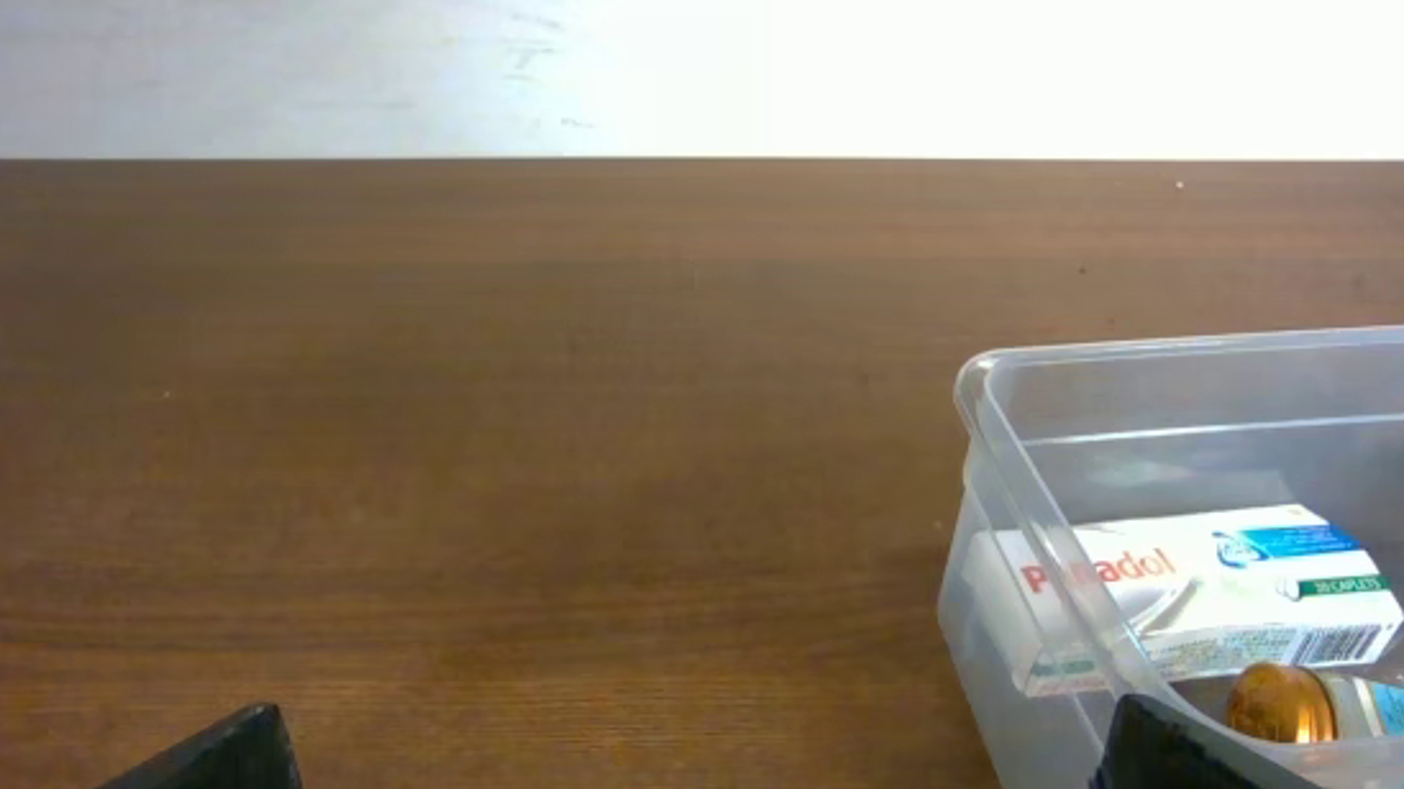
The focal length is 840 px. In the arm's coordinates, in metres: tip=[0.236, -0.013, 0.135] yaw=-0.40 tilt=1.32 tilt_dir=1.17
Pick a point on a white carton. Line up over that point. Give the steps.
White carton: pixel (1248, 587)
Going straight down, the gripper lands: below the image
Offset right in the image ~ 0.172 m
Offset up in the image ~ 0.118 m
Image right, in the arm's axes = (cos(yaw), sin(yaw)) = (cos(-0.40), sin(-0.40)) = (0.921, -0.389)
Image up, in the arm's axes = (-sin(yaw), cos(yaw)) = (0.389, 0.921)
Move = offset right * image right + offset up * image up = 0.172 * (0.921, -0.389) + 0.118 * (0.389, 0.921) = (0.204, 0.042) m
Target = tip + move = (0.236, -0.013) + (0.204, 0.042) = (0.440, 0.029) m
Length of the move = sqrt(0.204**2 + 0.042**2) = 0.208 m
Already lined up (within 0.02 m)? 0.208 >= 0.02, so no
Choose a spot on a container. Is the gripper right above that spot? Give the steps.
Container: pixel (1356, 423)
Going straight down, the gripper lands: below the image
Offset right in the image ~ 0.218 m
Offset up in the image ~ 0.165 m
Image right, in the arm's axes = (cos(yaw), sin(yaw)) = (cos(-0.40), sin(-0.40)) = (0.921, -0.389)
Image up, in the arm's axes = (-sin(yaw), cos(yaw)) = (0.389, 0.921)
Move = offset right * image right + offset up * image up = 0.218 * (0.921, -0.389) + 0.165 * (0.389, 0.921) = (0.265, 0.067) m
Target = tip + move = (0.236, -0.013) + (0.265, 0.067) = (0.501, 0.054) m
Length of the move = sqrt(0.265**2 + 0.067**2) = 0.273 m
Lined up (within 0.02 m)? 0.273 >= 0.02, so no
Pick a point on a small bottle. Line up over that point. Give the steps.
Small bottle: pixel (1295, 705)
Going straight down, the gripper lands: below the image
Offset right in the image ~ 0.162 m
Offset up in the image ~ 0.075 m
Image right, in the arm's axes = (cos(yaw), sin(yaw)) = (cos(-0.40), sin(-0.40)) = (0.921, -0.389)
Image up, in the arm's axes = (-sin(yaw), cos(yaw)) = (0.389, 0.921)
Move = offset right * image right + offset up * image up = 0.162 * (0.921, -0.389) + 0.075 * (0.389, 0.921) = (0.178, 0.006) m
Target = tip + move = (0.236, -0.013) + (0.178, 0.006) = (0.414, -0.007) m
Length of the move = sqrt(0.178**2 + 0.006**2) = 0.178 m
Already lined up (within 0.02 m)? 0.178 >= 0.02, so no
